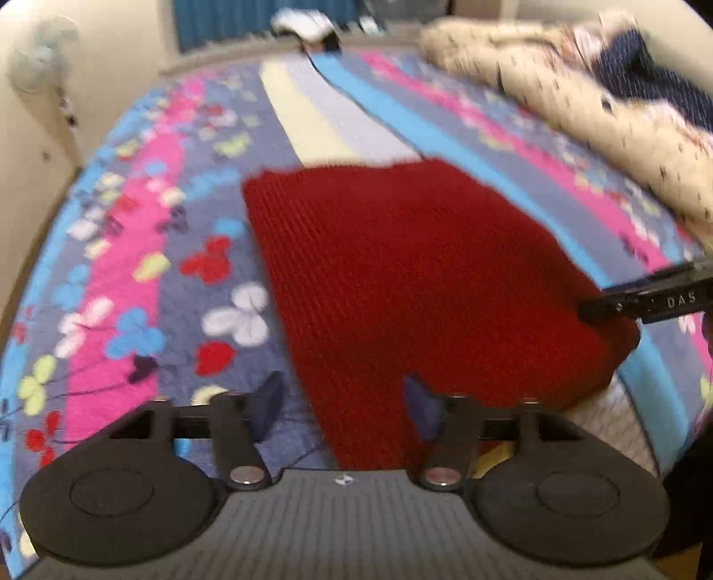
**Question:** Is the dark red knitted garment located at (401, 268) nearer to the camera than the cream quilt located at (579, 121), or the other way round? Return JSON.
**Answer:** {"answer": "dark red knitted garment"}

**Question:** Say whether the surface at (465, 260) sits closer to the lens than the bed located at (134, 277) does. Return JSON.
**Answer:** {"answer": true}

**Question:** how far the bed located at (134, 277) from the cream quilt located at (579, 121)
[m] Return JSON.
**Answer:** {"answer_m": 1.018}

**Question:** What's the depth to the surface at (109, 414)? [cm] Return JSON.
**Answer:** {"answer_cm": 21.6}

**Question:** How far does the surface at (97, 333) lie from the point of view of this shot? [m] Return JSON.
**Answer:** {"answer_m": 0.271}

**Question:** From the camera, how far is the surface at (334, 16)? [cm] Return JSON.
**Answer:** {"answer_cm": 183.8}

